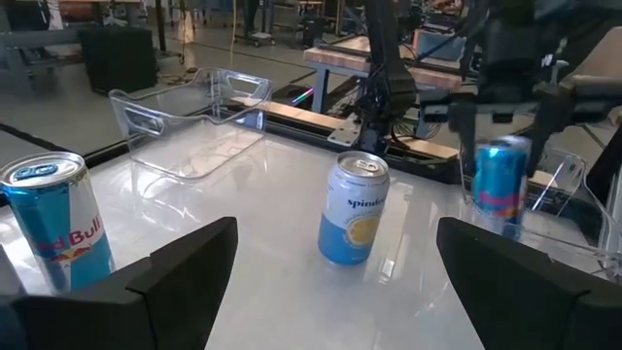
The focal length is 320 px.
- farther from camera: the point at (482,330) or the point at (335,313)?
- The point at (335,313).
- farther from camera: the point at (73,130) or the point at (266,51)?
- The point at (266,51).
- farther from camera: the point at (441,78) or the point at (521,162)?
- The point at (441,78).
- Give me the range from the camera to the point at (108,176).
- 472mm.
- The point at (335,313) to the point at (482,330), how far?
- 253mm.
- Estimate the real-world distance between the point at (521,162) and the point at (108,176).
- 539mm.
